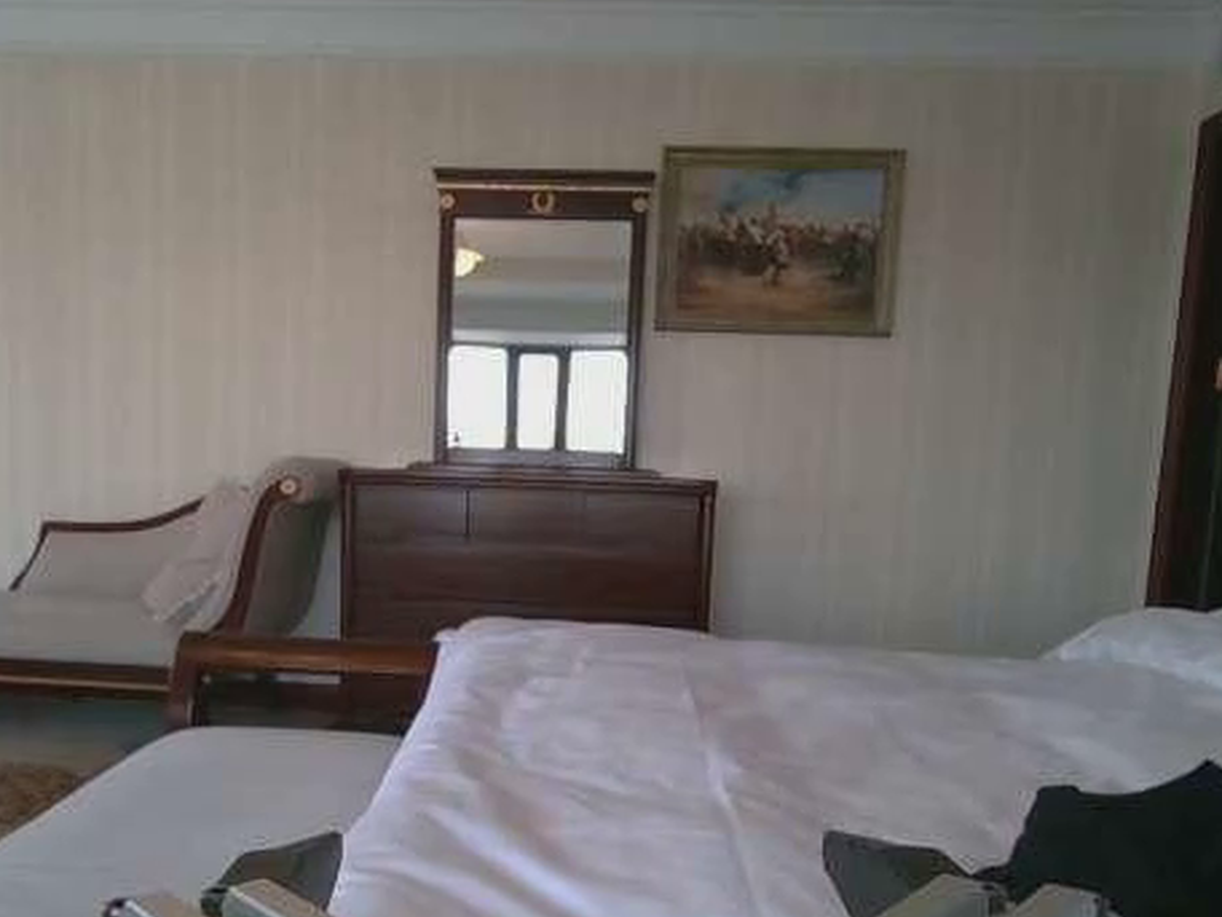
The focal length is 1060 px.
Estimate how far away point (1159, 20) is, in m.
3.390
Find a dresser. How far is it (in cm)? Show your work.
Location: (448, 545)
Edges: (344, 552), (711, 552)
Size in the image = 711 − 344 = 367 px
Real size ≈ 112.4 cm
Distance = focal length × real size / size in the image = 1060 × 112.4 / 367 = 324.6 cm
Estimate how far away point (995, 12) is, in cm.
341.2
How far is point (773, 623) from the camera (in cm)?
370.5
